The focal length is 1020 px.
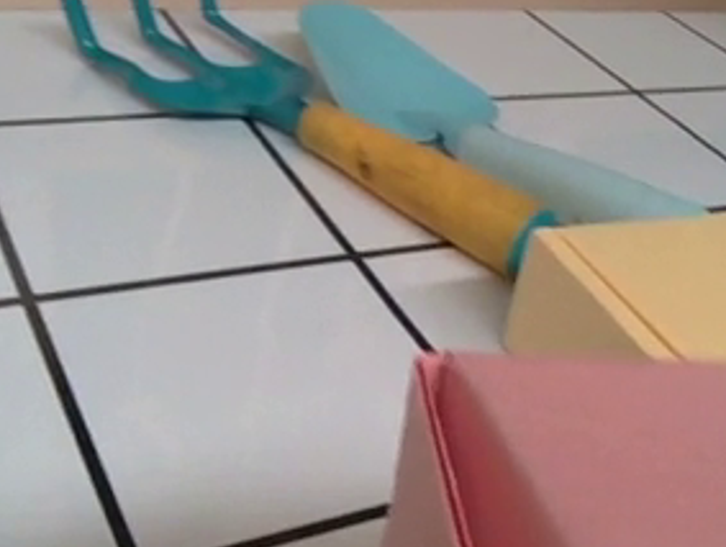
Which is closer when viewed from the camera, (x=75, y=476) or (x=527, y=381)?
(x=527, y=381)

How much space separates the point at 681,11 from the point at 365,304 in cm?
43.4

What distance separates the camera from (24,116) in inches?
14.35

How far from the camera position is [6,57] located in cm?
39.9

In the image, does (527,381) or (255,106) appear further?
(255,106)

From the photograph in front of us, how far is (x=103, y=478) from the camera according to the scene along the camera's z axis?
23.1 centimetres

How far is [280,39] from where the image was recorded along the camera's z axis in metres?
0.45

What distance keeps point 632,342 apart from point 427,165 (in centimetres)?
12.0

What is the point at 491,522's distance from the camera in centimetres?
8.3

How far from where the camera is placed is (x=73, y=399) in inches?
9.87

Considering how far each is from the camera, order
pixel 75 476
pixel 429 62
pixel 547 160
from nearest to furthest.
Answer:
pixel 75 476, pixel 547 160, pixel 429 62

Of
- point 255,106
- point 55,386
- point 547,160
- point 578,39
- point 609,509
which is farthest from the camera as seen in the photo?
point 578,39

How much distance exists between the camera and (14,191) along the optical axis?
32.3cm

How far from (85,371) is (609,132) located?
0.876 ft

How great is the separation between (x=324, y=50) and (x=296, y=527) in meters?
0.23

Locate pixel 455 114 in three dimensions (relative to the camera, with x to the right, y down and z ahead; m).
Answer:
(0.037, -0.062, 0.403)

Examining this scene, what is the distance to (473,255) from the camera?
0.33 meters

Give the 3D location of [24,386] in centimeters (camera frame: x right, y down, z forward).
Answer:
(-8.3, 2.8, 25.2)

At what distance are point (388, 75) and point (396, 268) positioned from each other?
115 mm

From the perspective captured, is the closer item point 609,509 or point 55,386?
point 609,509

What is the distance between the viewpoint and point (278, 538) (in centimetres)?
22.4

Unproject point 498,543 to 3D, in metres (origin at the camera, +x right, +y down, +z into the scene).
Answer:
(0.011, 0.022, 0.081)

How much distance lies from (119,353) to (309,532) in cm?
7.6
